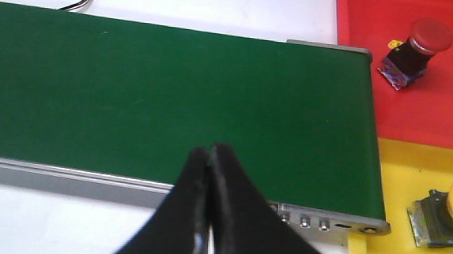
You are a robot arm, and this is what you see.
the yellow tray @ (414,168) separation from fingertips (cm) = 31.9
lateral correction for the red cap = right
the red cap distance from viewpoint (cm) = 35.9
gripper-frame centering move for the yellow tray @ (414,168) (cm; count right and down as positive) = [19.2, 14.3]
